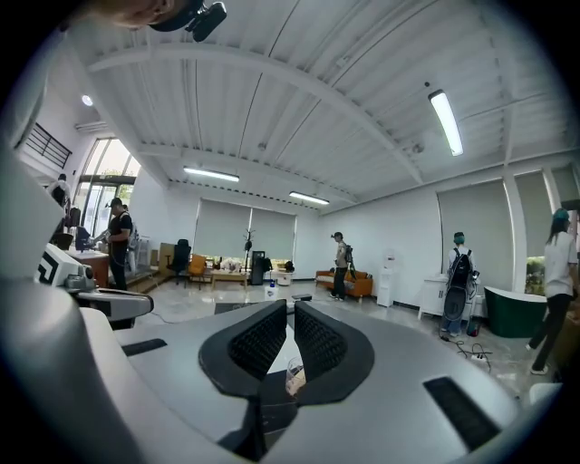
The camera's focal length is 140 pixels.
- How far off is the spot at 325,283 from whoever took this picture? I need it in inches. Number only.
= 159.7
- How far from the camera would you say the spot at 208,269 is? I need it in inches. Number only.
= 134.5
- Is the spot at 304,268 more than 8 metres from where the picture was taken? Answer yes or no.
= No.
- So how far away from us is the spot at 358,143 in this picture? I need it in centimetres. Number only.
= 188.3
